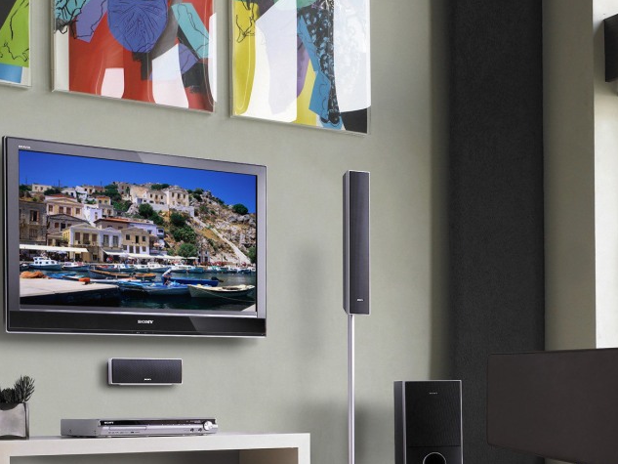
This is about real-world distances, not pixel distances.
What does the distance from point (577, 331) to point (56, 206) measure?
2634 mm

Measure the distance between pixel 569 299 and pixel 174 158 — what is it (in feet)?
7.03

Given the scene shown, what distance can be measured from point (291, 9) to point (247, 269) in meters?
1.34

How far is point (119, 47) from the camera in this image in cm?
547

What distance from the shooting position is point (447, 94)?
649 centimetres

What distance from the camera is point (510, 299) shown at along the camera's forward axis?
6166 millimetres

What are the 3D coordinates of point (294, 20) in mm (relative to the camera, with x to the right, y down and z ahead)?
(-71, -1058, 5971)

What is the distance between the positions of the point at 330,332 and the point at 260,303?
467 mm

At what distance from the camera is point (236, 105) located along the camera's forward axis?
575cm

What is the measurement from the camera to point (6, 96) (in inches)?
206

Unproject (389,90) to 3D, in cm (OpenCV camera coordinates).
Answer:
(42, -75, 627)

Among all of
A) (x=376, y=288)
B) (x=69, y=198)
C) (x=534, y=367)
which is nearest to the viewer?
(x=534, y=367)

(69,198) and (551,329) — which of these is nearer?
(69,198)

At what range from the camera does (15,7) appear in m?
5.24

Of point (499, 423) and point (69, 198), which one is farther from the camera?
point (69, 198)

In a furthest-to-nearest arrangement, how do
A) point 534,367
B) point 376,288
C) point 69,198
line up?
point 376,288 → point 69,198 → point 534,367

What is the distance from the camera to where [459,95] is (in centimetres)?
641

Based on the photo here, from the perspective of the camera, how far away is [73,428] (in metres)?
4.87

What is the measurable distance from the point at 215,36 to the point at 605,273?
226 cm

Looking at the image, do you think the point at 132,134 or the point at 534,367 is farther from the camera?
the point at 132,134

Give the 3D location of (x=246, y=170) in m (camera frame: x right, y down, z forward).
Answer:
(-0.29, -0.29, 5.68)

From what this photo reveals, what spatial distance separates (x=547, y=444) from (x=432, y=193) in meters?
3.12

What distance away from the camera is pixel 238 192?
564cm
